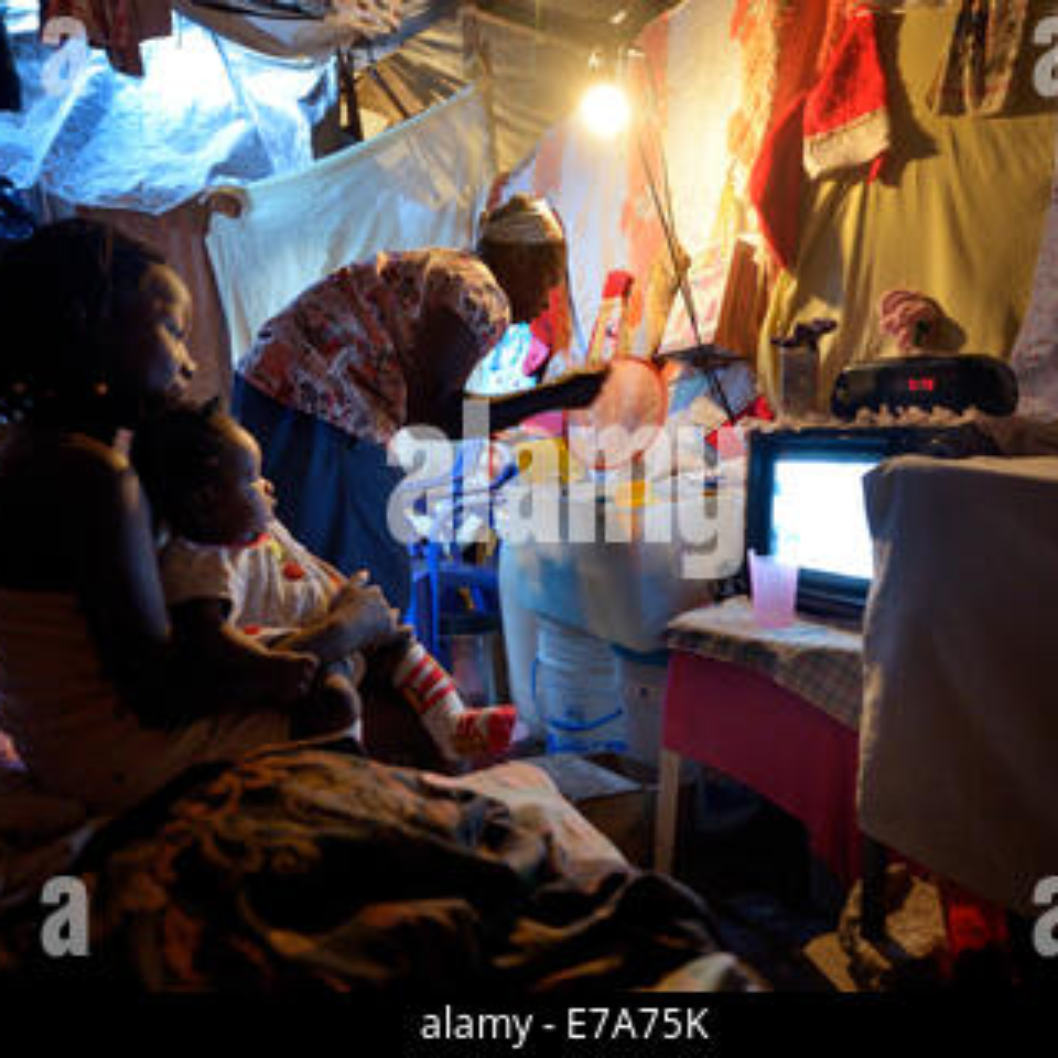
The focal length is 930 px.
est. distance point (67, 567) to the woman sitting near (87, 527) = 0.06 m
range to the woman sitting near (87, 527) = 1.06 m
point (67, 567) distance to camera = 1.08 m
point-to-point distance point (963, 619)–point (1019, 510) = 0.17 m
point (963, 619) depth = 1.27 m
